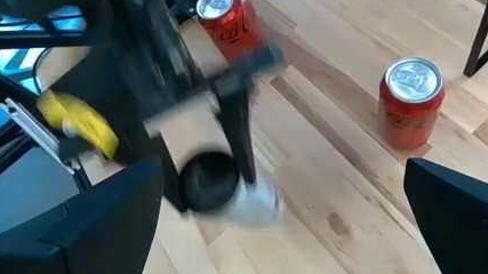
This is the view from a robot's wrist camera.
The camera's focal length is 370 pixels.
Along the viewing direction, how far away is the red can at pixel (413, 80)? Round it.
15 inches
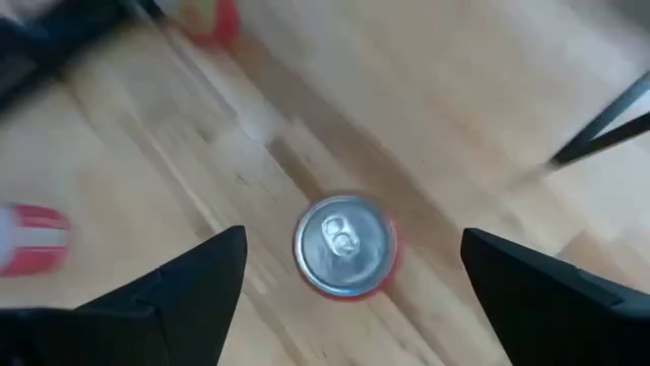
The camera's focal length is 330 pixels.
Along the viewing direction, how far away is the can at pixel (343, 235)? Round it.
7 inches
